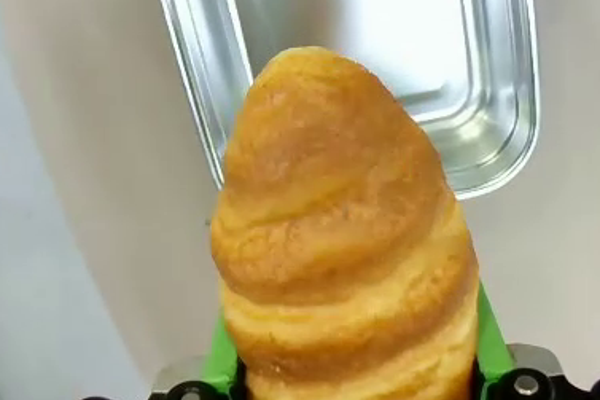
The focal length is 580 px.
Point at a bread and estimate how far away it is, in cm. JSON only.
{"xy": [344, 271], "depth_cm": 9.8}
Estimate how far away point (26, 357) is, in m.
1.53
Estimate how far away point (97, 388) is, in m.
1.57
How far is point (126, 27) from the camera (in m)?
0.25
